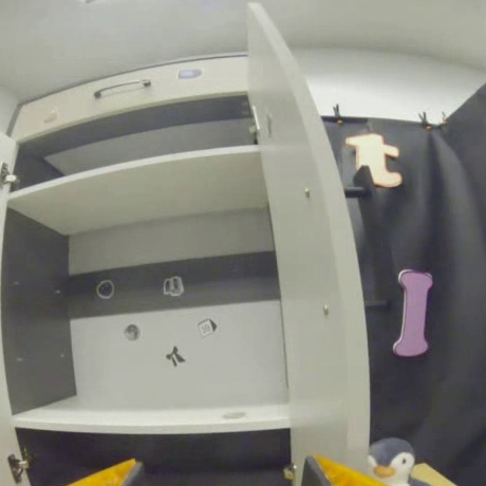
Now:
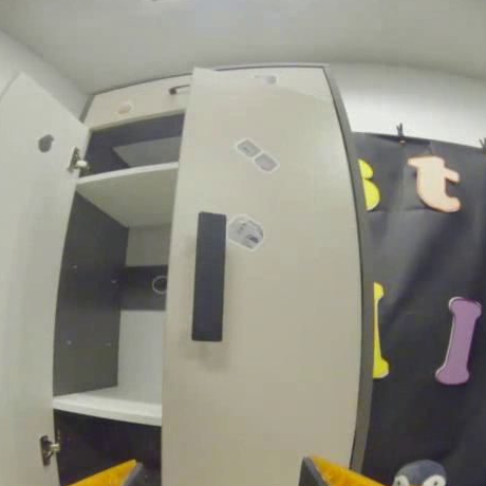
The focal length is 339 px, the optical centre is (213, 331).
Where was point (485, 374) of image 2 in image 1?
[444, 344]
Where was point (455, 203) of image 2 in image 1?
[397, 178]
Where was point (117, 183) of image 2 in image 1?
[51, 193]
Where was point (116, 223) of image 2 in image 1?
[55, 233]
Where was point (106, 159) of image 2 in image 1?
[37, 169]
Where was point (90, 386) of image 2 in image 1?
[48, 399]
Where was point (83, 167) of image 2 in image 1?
[13, 181]
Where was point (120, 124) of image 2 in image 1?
[47, 133]
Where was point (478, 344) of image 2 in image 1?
[433, 315]
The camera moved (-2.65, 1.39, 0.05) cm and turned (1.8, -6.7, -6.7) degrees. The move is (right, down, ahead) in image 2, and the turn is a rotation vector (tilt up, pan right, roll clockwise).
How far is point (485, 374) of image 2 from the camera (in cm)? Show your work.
Same point in image 1: (444, 344)
Lens distortion: too large to triangulate
Depth by eye ≈ 79.3 cm
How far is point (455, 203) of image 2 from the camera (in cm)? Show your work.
Same point in image 1: (397, 178)
Lens distortion: too large to triangulate
Depth by eye ≈ 79.9 cm
